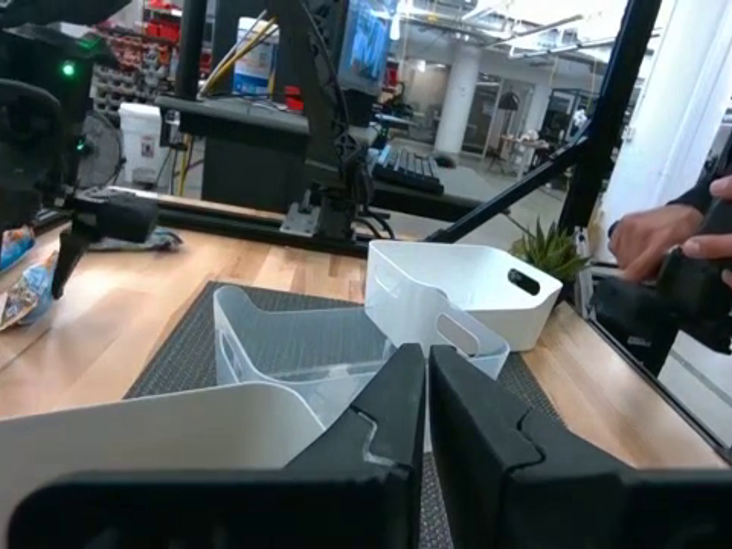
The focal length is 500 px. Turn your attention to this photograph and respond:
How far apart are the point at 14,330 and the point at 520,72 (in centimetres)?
415.3

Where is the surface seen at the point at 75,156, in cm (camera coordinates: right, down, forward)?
(-23.2, -9.4, 39.9)

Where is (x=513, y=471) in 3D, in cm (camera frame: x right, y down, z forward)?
(1.7, 2.3, 5.7)

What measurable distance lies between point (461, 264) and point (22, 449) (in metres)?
0.493

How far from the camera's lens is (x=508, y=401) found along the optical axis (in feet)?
0.246

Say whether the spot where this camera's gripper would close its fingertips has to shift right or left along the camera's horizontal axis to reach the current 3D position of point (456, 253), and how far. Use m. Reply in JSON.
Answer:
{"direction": "right", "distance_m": 0.100}

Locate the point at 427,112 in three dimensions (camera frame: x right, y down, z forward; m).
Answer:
(0.505, -1.323, 4.016)

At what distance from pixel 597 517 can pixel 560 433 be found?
0.090 feet

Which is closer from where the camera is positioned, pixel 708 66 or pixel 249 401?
pixel 249 401

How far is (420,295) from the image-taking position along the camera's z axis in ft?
1.458

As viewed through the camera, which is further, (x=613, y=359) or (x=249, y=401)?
(x=613, y=359)

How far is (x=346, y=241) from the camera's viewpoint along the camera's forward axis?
768mm

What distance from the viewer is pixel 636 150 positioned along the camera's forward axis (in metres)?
3.149

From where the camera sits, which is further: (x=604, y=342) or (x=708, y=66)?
(x=708, y=66)

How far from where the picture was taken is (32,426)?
0.711ft

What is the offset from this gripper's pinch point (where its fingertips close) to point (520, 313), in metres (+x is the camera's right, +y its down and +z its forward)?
(0.149, 0.021, 0.405)

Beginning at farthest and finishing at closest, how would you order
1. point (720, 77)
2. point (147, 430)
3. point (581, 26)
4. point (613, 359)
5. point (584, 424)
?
point (581, 26)
point (720, 77)
point (613, 359)
point (584, 424)
point (147, 430)

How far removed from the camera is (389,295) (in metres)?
0.487

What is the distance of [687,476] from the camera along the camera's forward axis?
3.4 centimetres

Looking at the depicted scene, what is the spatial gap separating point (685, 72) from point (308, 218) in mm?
3133

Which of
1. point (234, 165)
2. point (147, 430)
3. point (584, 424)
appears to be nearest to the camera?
point (147, 430)

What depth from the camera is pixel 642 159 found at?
3.127m

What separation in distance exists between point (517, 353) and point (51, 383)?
1.467 ft

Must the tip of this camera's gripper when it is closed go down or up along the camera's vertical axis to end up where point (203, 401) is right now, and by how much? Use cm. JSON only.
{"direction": "down", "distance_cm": 4.5}

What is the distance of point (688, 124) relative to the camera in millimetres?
2891

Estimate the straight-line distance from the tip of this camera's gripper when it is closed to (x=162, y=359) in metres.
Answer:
0.385

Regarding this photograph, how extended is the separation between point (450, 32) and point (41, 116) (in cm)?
410.2
